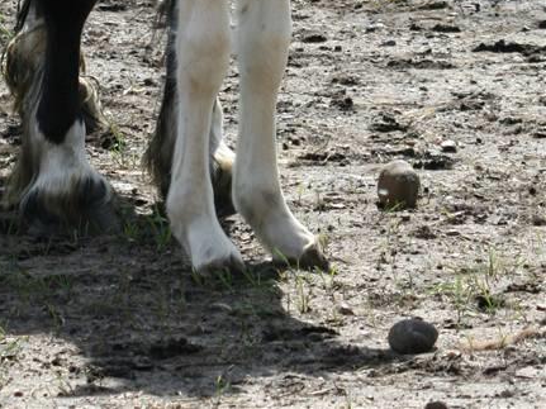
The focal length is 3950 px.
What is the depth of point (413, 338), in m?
7.543
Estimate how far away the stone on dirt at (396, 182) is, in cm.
931.2
